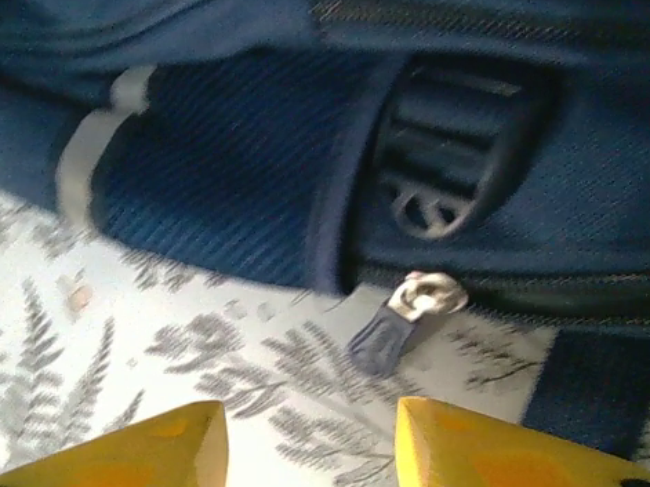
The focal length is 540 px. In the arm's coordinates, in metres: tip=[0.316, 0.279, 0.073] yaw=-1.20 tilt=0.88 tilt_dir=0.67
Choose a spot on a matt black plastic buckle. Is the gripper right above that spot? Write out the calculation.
Matt black plastic buckle: at (453, 157)
Spot straight below the gripper: (382, 428)
Gap right in the image ≈ 0.029 m
Gap up in the image ≈ 0.050 m
Image right, in the arm's axes = (cos(yaw), sin(yaw)) = (cos(-1.20), sin(-1.20)) = (0.362, -0.932)
Image up, in the arm's axes = (-sin(yaw), cos(yaw)) = (0.932, 0.362)
Move = gap right × image right + gap up × image up = 0.029 × (0.362, -0.932) + 0.050 × (0.932, 0.362) = (0.057, -0.009) m
New position = tip + move = (0.316, 0.279) + (0.057, -0.009) = (0.373, 0.270) m
Length of the move = √(0.057² + (-0.009)²) = 0.058 m
Lined up (within 0.02 m)? 0.058 ≥ 0.02, so no
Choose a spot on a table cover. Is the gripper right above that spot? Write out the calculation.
Table cover: at (40, 345)
Spot straight below the gripper: (382, 428)
Gap right in the image ≈ -0.120 m
Gap up in the image ≈ 0.030 m
Image right, in the arm's axes = (cos(yaw), sin(yaw)) = (cos(-1.20), sin(-1.20)) = (0.362, -0.932)
Image up, in the arm's axes = (-sin(yaw), cos(yaw)) = (0.932, 0.362)
Move = gap right × image right + gap up × image up = -0.120 × (0.362, -0.932) + 0.030 × (0.932, 0.362) = (-0.015, 0.123) m
New position = tip + move = (0.316, 0.279) + (-0.015, 0.123) = (0.301, 0.402) m
Length of the move = √((-0.015)² + 0.123²) = 0.124 m
Lined up (within 0.02 m)? 0.124 ≥ 0.02, so no
